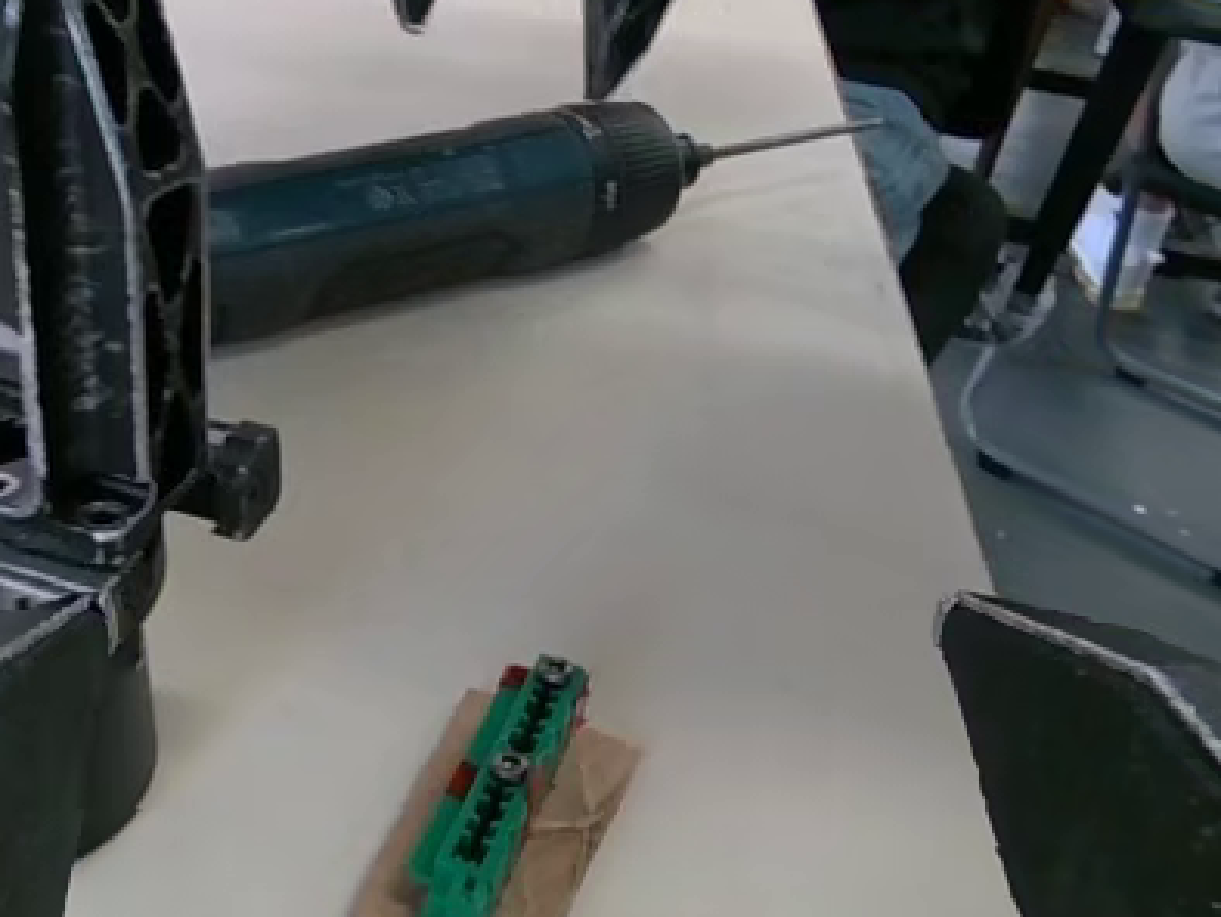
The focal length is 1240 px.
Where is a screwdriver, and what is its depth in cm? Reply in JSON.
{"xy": [333, 233], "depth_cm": 28.3}
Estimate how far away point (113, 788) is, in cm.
17.8
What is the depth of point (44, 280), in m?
0.12
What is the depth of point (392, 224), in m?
0.29
